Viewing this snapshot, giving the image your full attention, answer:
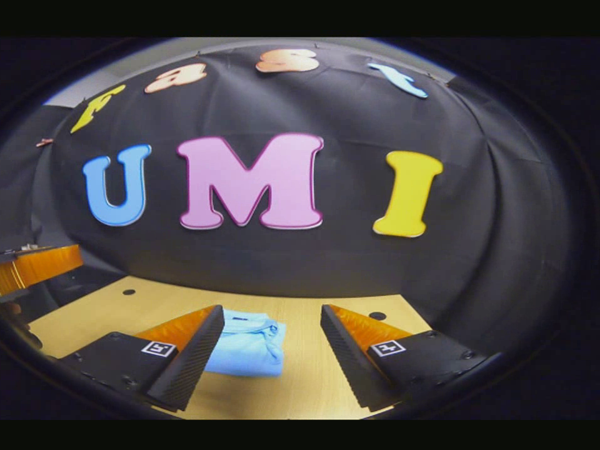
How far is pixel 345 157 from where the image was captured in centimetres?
54.5

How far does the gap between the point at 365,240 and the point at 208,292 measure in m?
0.62

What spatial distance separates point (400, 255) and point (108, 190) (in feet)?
3.44

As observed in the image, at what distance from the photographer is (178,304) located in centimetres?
57.1

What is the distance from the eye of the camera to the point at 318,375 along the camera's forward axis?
33.1cm

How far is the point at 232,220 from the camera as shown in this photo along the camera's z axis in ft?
1.92

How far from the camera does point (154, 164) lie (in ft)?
1.65

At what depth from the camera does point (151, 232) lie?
0.56 m

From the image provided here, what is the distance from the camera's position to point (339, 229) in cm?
59.8

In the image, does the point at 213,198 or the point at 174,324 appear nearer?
the point at 174,324

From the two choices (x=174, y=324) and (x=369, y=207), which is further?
(x=369, y=207)

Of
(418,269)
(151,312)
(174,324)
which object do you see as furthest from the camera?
(418,269)

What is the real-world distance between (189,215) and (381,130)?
27.07 inches

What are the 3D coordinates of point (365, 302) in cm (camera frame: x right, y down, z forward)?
(26.2, 33.5, 69.3)

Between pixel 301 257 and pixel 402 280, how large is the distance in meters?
0.41

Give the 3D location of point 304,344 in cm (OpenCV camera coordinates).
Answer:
(2.5, 36.6, 45.6)

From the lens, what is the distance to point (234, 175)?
1.786ft

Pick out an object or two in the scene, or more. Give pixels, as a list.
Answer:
- shirt (249, 350)
